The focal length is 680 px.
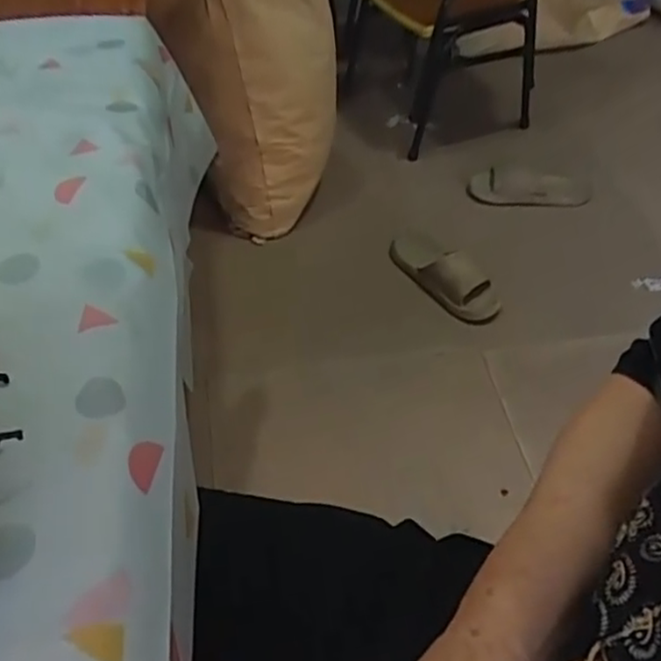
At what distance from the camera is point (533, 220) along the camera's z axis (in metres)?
1.787

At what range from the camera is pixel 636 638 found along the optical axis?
0.253 meters

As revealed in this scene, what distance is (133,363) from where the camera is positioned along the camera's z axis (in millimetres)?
467

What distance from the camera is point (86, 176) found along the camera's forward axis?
593mm

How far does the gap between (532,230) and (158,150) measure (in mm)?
1316

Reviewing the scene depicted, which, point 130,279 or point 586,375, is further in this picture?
point 586,375

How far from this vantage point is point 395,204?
1547 millimetres

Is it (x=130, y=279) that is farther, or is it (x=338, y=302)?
(x=338, y=302)

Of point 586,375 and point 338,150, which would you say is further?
point 338,150

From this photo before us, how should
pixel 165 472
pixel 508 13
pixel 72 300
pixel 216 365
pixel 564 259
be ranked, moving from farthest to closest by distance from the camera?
pixel 564 259, pixel 508 13, pixel 216 365, pixel 72 300, pixel 165 472

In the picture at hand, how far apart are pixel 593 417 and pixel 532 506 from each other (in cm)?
6.7

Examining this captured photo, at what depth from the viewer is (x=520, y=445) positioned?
1.157 metres

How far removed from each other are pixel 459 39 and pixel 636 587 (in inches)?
51.89

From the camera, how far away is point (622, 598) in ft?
0.863

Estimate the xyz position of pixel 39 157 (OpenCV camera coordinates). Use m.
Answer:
(-0.264, -0.157, 0.624)

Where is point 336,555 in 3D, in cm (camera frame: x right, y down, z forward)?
(0.4, 16.8, 51.3)

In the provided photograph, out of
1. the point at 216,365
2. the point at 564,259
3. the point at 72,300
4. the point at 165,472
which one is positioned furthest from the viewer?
the point at 564,259

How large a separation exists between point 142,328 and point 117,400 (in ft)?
0.218

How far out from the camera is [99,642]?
1.104 ft

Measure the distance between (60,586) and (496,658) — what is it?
0.736 feet

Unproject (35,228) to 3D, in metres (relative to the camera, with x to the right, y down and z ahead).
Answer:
(-0.233, -0.081, 0.542)

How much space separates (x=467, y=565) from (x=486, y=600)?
20.3 centimetres

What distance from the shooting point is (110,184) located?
584mm
